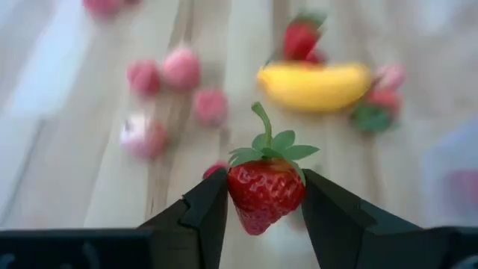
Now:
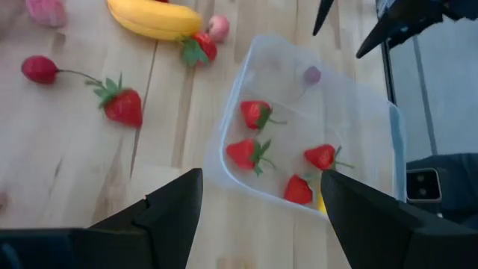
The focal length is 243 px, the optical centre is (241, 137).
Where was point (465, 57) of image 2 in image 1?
out of view
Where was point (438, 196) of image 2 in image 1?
out of view
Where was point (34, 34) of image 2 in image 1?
[202, 137]
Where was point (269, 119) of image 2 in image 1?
out of view
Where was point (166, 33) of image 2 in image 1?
[337, 102]
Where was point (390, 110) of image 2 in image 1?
out of view
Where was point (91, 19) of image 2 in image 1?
[249, 105]
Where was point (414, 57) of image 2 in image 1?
out of view
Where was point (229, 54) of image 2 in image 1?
[405, 105]
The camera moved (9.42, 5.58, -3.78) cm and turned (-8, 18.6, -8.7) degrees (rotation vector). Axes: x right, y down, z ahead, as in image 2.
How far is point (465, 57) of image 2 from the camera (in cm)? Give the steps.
Same point in image 1: out of view, so can't triangulate
Depth ≈ 264.2 cm
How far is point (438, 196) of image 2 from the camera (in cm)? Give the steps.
Same point in image 1: out of view, so can't triangulate
Depth ≈ 31.1 cm
